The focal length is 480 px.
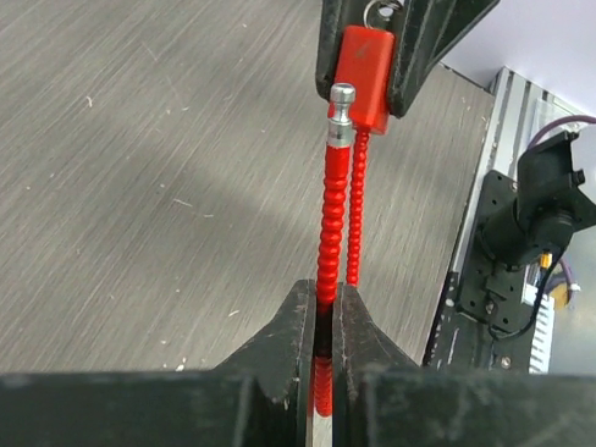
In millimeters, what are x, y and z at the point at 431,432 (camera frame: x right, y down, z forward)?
(9, 14, 31)

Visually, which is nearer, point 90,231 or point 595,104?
point 90,231

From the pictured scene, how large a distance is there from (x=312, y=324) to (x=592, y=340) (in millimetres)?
525

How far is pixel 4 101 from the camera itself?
1.465ft

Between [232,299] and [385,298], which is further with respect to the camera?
[385,298]

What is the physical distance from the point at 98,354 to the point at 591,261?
549 millimetres

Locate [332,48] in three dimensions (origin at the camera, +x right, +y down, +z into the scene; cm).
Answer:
(1.2, -5.9, 16.1)

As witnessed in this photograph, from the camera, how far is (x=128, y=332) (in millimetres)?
383

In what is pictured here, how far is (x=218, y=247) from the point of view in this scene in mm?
438

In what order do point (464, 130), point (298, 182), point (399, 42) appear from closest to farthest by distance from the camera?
point (399, 42)
point (298, 182)
point (464, 130)

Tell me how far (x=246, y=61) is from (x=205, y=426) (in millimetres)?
560

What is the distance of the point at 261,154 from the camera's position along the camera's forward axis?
50.0 centimetres

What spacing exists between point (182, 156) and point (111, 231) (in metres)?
0.101

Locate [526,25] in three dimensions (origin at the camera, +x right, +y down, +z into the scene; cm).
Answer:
(31.1, -27.0, 63.6)

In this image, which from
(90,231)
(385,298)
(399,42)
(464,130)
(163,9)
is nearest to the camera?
(399,42)

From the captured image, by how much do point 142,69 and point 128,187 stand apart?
0.144 metres

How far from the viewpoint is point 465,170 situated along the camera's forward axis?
1.881ft

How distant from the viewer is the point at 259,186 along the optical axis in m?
0.480

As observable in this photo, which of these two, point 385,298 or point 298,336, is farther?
point 385,298

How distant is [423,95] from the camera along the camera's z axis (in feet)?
2.017

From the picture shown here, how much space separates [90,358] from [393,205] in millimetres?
324

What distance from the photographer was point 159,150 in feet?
1.533

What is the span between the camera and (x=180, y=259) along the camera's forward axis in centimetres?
42.3
